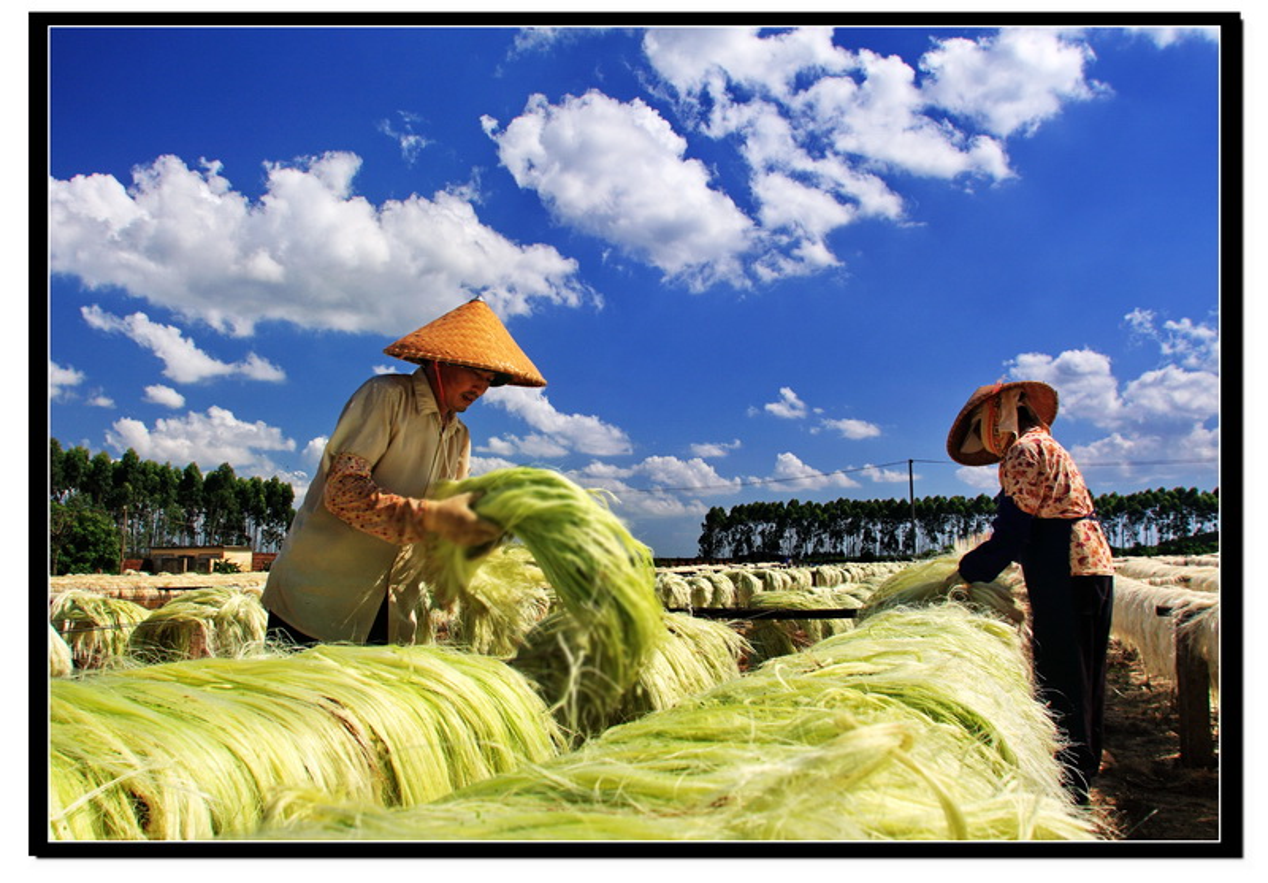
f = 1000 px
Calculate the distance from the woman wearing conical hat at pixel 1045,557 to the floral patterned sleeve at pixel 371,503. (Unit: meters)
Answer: 2.45 metres.
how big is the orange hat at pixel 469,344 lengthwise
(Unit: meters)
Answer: 0.40 metres.
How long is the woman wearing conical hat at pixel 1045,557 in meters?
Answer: 1.53 metres.
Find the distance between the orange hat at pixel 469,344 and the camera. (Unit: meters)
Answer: 2.75 metres.
